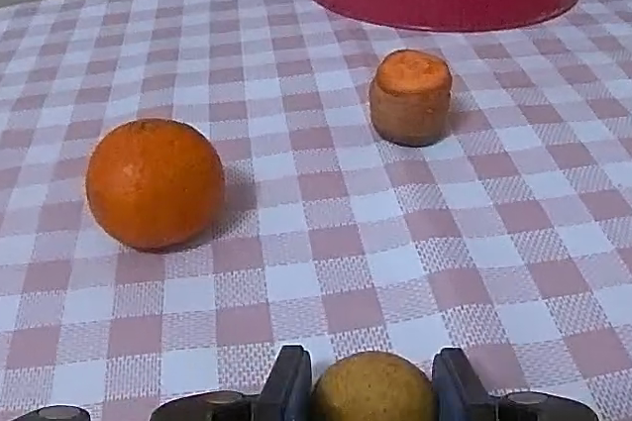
If the photo is rotated 90 degrees clockwise, which ends up farther left: the small yellow-brown fruit at (x=374, y=411) or the short orange-topped stub?
=> the small yellow-brown fruit
Would a person facing the camera need to reach to their right to get the short orange-topped stub?
=> no
Imagine wiping the image blank with a sideways stroke beginning at the left border. Does the short orange-topped stub vanish ahead of the centre point?
=> no
In a re-render with exponential distance fog, which would show weaker contrast, the small yellow-brown fruit at (x=374, y=411) or the short orange-topped stub?
=> the short orange-topped stub
